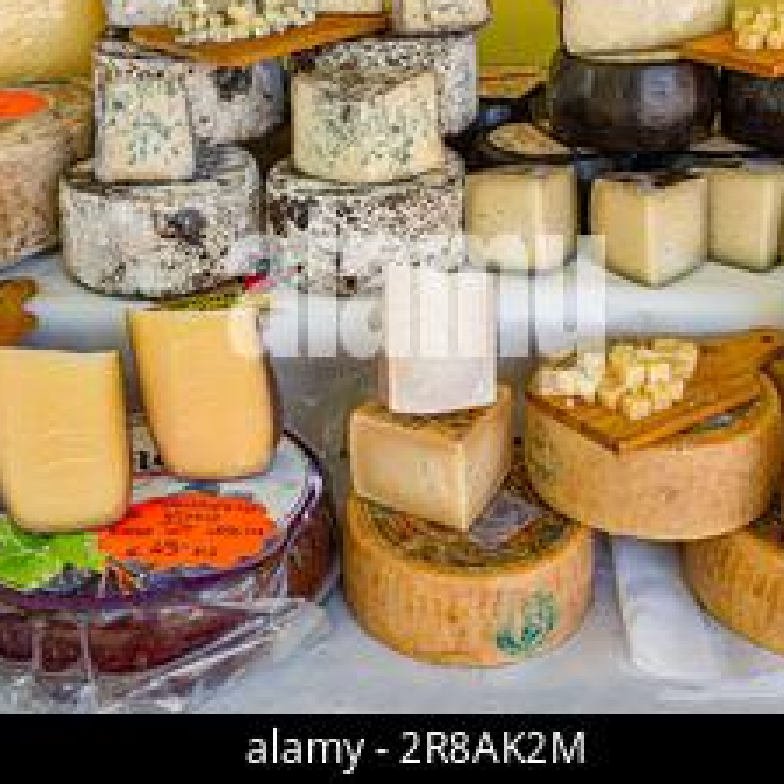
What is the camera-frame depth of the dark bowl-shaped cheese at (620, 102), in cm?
158.9
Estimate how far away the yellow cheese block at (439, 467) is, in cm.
129.1
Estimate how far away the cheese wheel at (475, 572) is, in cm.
127.4
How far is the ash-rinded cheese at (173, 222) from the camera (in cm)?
150.9
